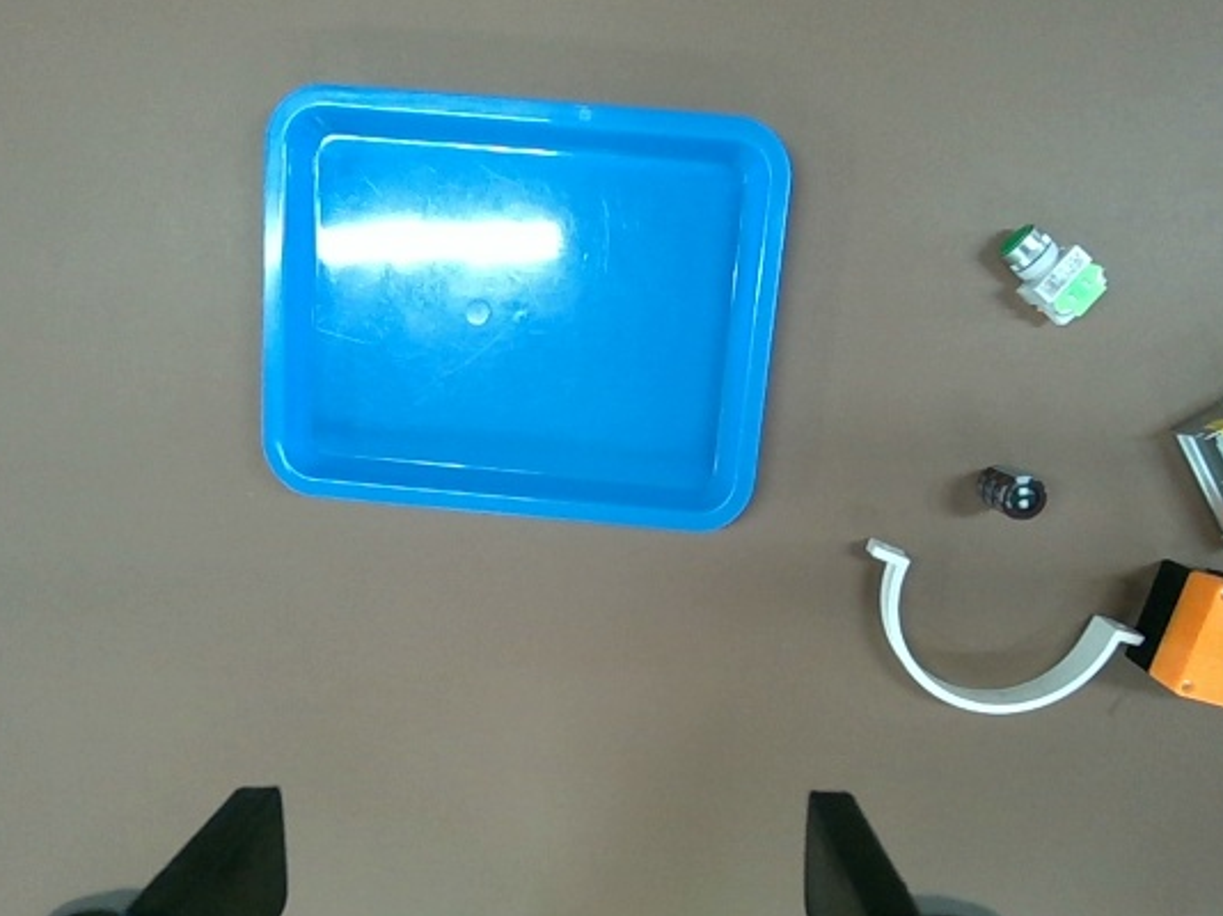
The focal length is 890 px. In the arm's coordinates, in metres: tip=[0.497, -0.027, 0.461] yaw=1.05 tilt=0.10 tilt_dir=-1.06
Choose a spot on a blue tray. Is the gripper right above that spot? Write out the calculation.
Blue tray: at (527, 498)
Spot straight below the gripper: (618, 483)
Offset right in the image ≈ -0.061 m
Offset up in the image ≈ -0.006 m
Image right, in the arm's axes = (cos(yaw), sin(yaw)) = (cos(1.05), sin(1.05)) = (0.498, 0.867)
Image up, in the arm's axes = (-sin(yaw), cos(yaw)) = (-0.867, 0.498)
Move = offset right · image right + offset up · image up = -0.061 · (0.498, 0.867) + (-0.006) · (-0.867, 0.498) = (-0.025, -0.056) m
Goal = tip + move = (0.497, -0.027) + (-0.025, -0.056) = (0.472, -0.083) m
Length of the move = √((-0.025)² + (-0.056)²) = 0.061 m
Lined up (within 0.02 m)? 0.061 ≥ 0.02, so no
